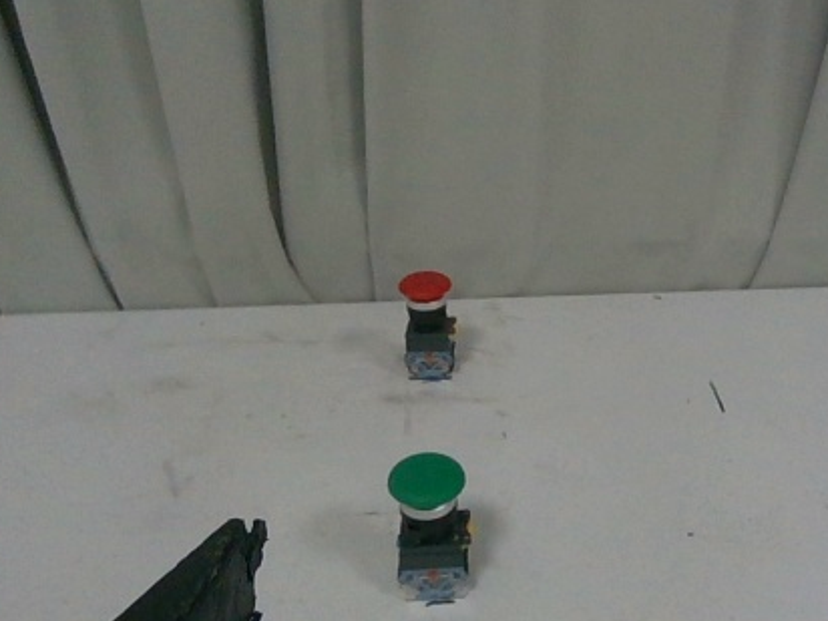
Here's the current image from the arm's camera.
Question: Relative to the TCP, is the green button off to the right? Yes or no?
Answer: no

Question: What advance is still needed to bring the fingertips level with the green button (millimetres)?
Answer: 232mm

